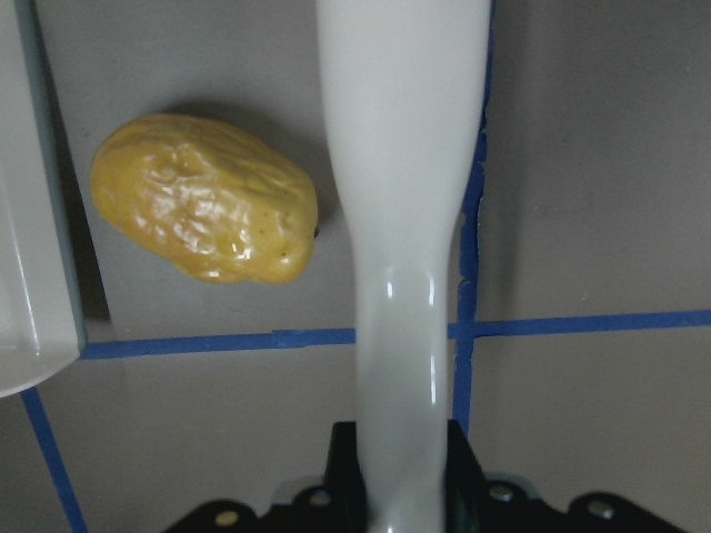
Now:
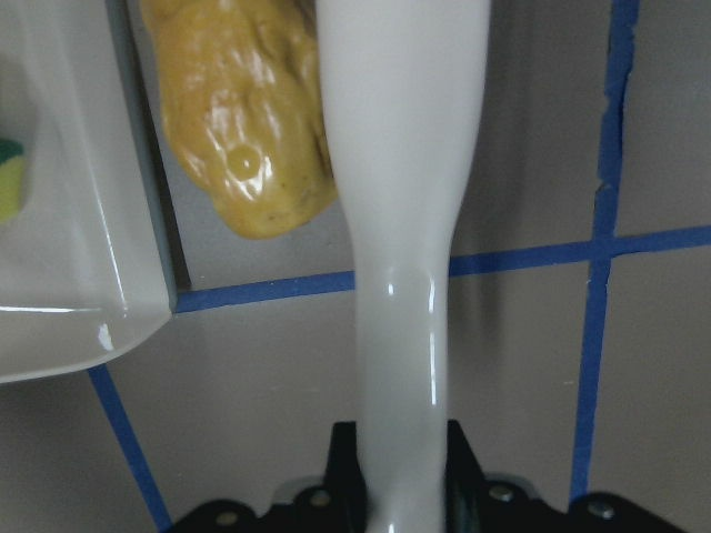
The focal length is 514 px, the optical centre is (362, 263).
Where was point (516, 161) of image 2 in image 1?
hidden
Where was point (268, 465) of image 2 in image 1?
[179, 493]
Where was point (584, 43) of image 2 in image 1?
hidden
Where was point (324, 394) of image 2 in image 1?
[230, 435]
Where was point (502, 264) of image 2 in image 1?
hidden
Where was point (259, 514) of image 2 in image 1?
on the gripper
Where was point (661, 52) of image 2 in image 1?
[506, 183]
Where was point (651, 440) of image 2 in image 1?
hidden
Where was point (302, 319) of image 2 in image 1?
[212, 370]
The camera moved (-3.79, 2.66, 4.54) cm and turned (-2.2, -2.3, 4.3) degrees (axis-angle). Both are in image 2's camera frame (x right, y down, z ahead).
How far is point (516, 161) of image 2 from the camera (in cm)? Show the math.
Same point in image 1: hidden, so can't triangulate
Depth by eye ≈ 20.6 cm
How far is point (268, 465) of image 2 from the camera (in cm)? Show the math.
Same point in image 1: (179, 493)
Lens distortion: small
With the camera's turn undone = (179, 493) rotated by (2.2, 2.3, -4.3) degrees = (221, 479)
Disparity in x = 221 - 268 = -47 px
Pixels from centre = 221 - 362 = -141 px
Depth = (focal length * move right - pixels from centre * move ahead) / disparity = (514 * (-3.79) - (-141) * 4.54) / (-47) = (-1948.06 - (-640.14)) / (-47) = -1307.92 / (-47) = 27.8 cm
